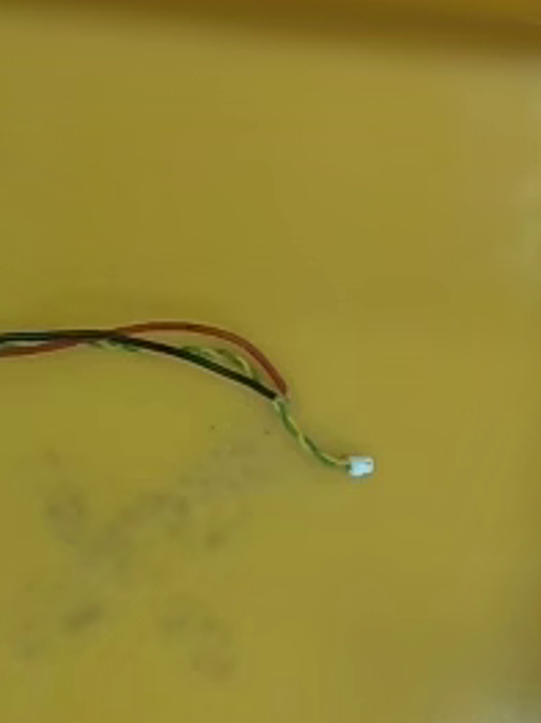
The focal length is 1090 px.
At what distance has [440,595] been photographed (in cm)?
28.6

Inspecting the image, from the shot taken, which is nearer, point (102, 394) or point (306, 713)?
point (102, 394)

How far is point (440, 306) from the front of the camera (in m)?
0.270

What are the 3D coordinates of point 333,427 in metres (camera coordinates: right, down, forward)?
(0.015, 0.016, 0.272)

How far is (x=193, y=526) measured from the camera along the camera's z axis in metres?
0.271

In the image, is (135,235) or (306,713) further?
(306,713)

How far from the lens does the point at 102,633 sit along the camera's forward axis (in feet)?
0.898

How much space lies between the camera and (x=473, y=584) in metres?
0.287

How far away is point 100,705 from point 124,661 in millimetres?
14

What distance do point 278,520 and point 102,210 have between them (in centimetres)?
8.9

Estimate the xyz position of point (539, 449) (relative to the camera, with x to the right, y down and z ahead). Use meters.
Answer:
(0.068, 0.022, 0.282)

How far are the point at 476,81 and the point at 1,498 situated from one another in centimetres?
15.2

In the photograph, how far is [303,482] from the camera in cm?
27.3

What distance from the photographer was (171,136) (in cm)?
25.0

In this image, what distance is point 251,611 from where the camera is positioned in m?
0.279

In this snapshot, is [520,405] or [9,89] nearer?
[9,89]

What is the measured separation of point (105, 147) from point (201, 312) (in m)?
0.045

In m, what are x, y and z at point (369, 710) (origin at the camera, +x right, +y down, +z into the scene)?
(0.025, 0.091, 0.290)

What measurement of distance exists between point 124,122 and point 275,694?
0.150m

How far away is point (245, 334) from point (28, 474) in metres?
0.063

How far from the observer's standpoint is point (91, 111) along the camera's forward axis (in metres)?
0.246
